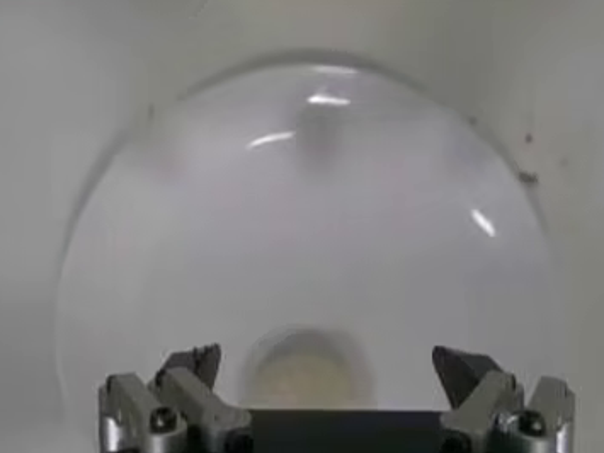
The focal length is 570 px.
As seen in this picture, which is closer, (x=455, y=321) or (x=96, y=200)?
(x=96, y=200)

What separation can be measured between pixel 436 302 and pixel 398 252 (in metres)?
0.042

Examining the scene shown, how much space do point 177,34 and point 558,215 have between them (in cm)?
29.5

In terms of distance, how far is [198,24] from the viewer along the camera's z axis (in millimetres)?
387

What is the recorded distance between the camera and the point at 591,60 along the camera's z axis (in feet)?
1.374

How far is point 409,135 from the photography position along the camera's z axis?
0.379m

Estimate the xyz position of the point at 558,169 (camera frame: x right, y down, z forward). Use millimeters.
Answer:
(185, -41, 405)

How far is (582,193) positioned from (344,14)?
21.3 centimetres

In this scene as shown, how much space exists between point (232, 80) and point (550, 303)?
257 millimetres

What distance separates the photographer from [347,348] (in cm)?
36.9

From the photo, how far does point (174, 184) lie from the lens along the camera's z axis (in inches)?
14.11

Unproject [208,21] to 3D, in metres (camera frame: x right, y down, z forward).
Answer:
(-0.065, -0.141, 0.388)

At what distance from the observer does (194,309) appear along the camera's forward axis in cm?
35.9

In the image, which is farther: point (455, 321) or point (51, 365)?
point (455, 321)

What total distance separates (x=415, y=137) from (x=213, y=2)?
0.168 meters

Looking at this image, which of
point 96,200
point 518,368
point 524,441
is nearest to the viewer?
point 524,441

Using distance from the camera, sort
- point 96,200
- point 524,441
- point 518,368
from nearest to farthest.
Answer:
point 524,441
point 96,200
point 518,368

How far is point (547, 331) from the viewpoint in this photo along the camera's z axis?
0.377 metres

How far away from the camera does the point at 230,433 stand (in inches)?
5.85

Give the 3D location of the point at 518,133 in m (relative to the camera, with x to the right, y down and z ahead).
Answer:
(0.155, -0.067, 0.405)

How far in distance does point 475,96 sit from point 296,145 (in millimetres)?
137

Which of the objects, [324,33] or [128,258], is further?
[324,33]

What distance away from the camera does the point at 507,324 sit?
381mm
